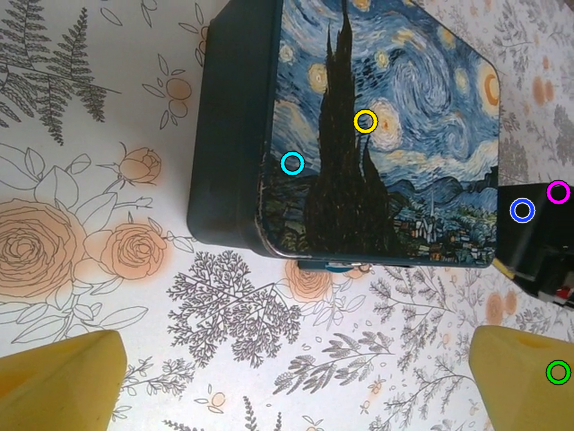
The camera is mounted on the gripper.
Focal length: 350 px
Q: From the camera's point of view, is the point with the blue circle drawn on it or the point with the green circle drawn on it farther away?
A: point with the blue circle drawn on it
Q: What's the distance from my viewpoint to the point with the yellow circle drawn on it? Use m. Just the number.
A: 0.147
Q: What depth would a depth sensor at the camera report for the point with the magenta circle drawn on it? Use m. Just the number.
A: 0.218
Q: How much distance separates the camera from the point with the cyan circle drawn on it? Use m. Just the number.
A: 0.123
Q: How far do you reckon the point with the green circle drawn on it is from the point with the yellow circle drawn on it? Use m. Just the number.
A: 0.108
